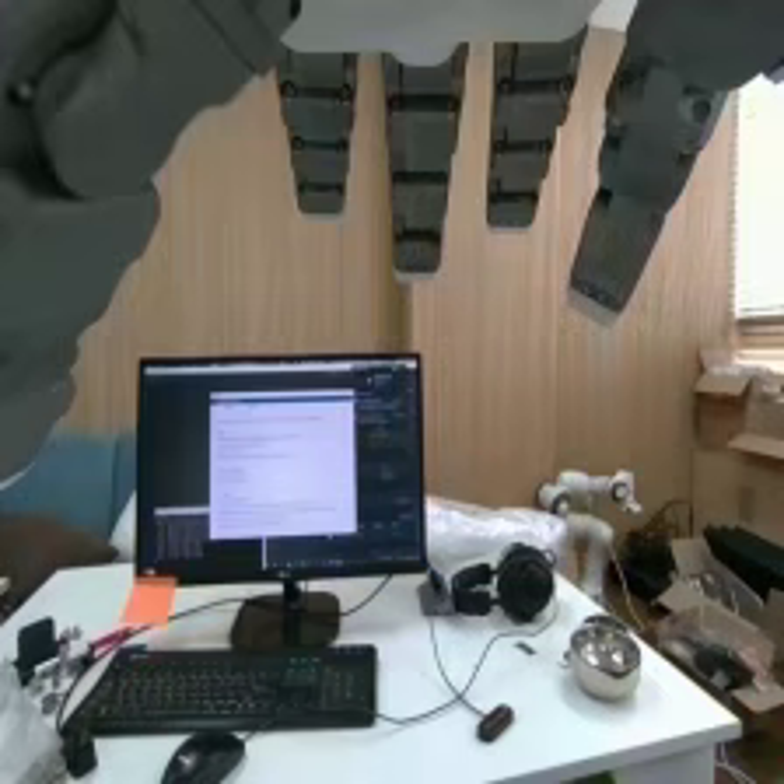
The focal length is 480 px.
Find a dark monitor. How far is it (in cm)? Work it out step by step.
Pixel: (288, 470)
Edges: (138, 479), (421, 479)
Apparent span = 421 - 138 = 283 px
Physical span: about 53.6 cm
Depth = focal length * physical span / apparent span = 480 * 53.6 / 283 = 90.9 cm
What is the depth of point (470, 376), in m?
2.681
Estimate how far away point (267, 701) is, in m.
0.723
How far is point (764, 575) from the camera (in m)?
2.133
